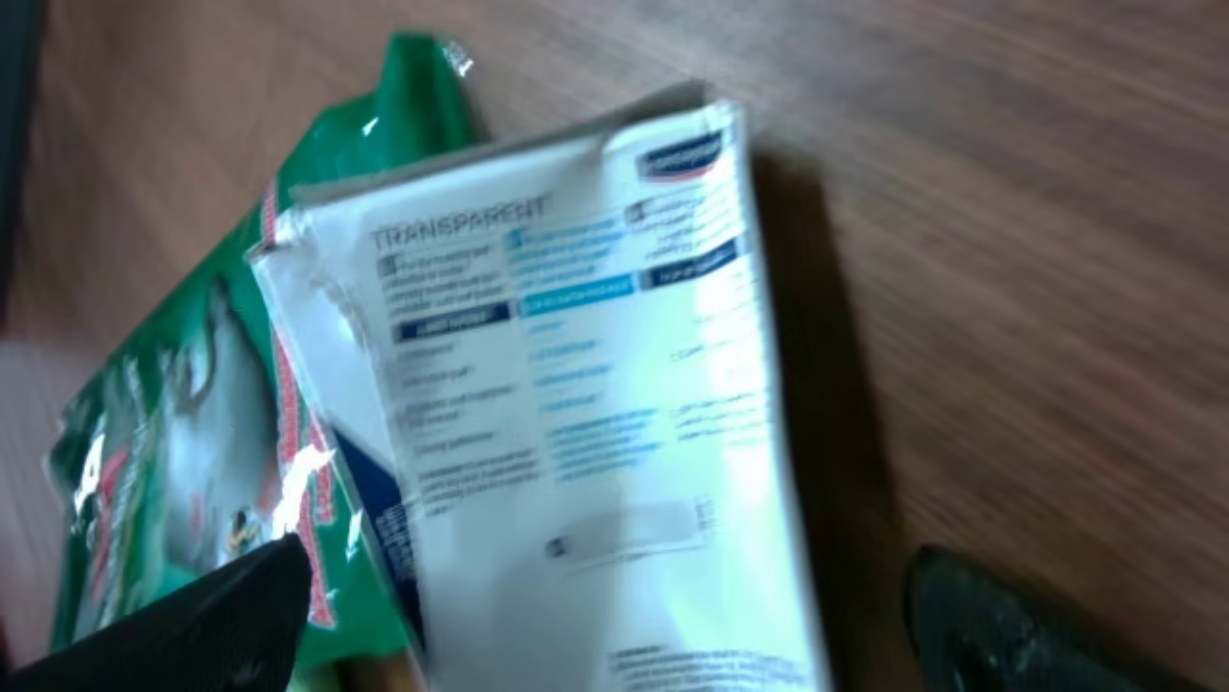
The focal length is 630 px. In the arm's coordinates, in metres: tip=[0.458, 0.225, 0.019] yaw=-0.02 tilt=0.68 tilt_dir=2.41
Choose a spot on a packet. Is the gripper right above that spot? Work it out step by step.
Packet: pixel (527, 275)
Going straight down, the gripper lands at: (624, 562)
Error right in the picture ≈ -0.011 m
Error up in the picture ≈ 0.045 m
Picture right, in the arm's axes = (cos(yaw), sin(yaw)) = (cos(-0.02), sin(-0.02)) = (1.000, -0.020)
Picture up, in the arm's axes = (-sin(yaw), cos(yaw)) = (0.020, 1.000)
Move = error right · picture right + error up · picture up = -0.011 · (1.000, -0.020) + 0.045 · (0.020, 1.000) = (-0.010, 0.045) m
New position = tip + move = (0.458, 0.225) + (-0.010, 0.045) = (0.448, 0.270) m
Distance to move = √((-0.010)² + 0.045²) = 0.046 m
Lined up (within 0.02 m)? 0.046 ≥ 0.02, so no
